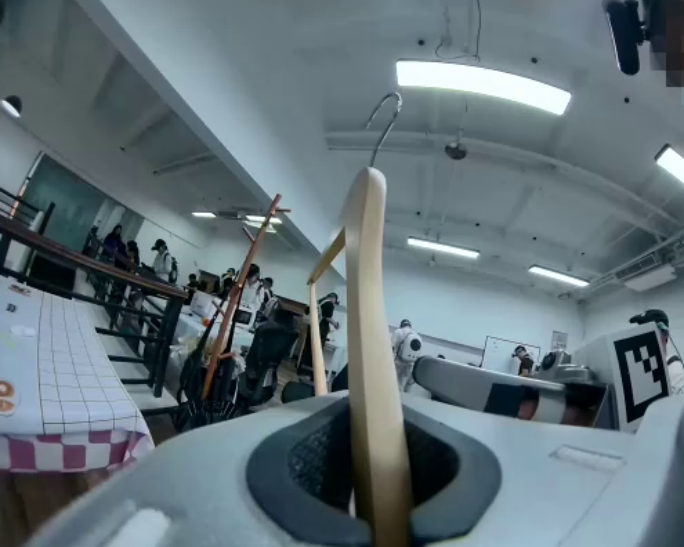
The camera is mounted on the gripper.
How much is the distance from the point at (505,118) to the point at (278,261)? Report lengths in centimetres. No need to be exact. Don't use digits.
Five hundred thirty-six centimetres

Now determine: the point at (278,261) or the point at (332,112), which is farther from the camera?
The point at (278,261)

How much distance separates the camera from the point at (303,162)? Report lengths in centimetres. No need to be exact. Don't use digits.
Two hundred forty centimetres

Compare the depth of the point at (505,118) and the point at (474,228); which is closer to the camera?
The point at (505,118)

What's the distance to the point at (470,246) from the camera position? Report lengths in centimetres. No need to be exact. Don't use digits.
Three hundred seventy-six centimetres

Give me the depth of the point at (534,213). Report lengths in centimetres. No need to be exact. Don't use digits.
Two hundred thirty-seven centimetres

